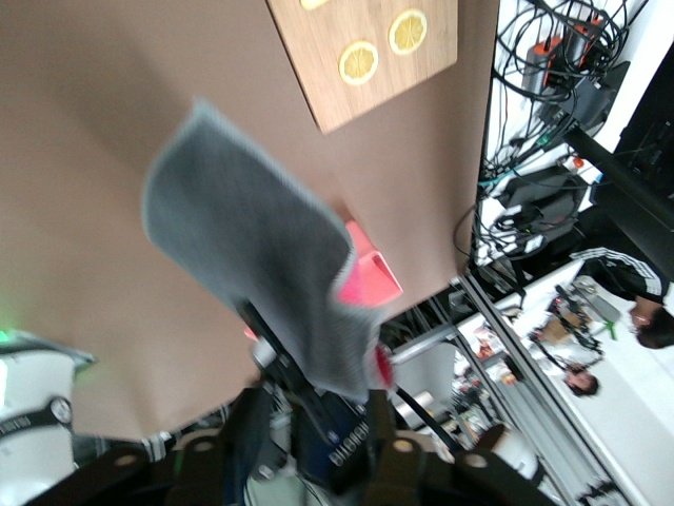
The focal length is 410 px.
**Question:** Which is closer: point (22, 313), point (76, 188)?
**Answer:** point (76, 188)

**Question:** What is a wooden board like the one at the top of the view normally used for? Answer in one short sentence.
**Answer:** It is normally used as a surface for cutting or serving food.

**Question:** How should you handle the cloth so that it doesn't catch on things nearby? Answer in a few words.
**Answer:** Lift it clear and move slowly.

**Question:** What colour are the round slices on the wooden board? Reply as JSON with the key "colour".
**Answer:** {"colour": "yellow"}

**Question:** Check if point (391, 99) is closer to camera than point (372, 386). Answer yes or no.
**Answer:** no

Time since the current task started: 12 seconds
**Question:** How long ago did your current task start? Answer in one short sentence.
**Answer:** The current task started 12 seconds ago.

